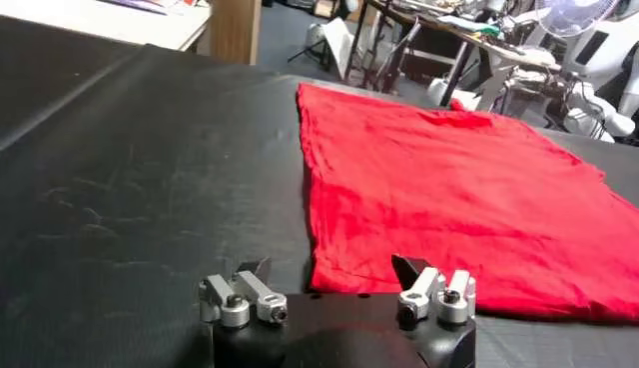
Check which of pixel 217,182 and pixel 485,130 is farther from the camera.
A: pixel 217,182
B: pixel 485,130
B

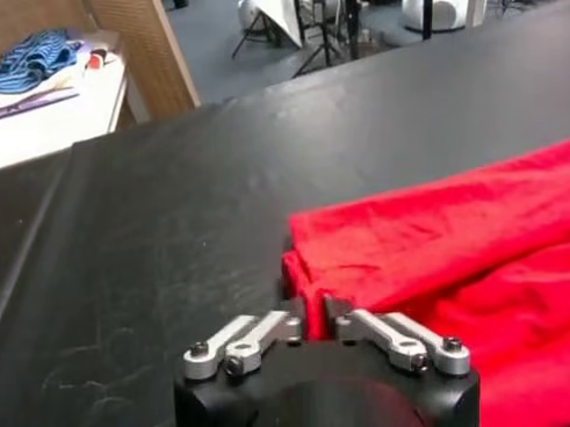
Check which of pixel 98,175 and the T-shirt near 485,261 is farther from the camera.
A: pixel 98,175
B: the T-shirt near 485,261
A

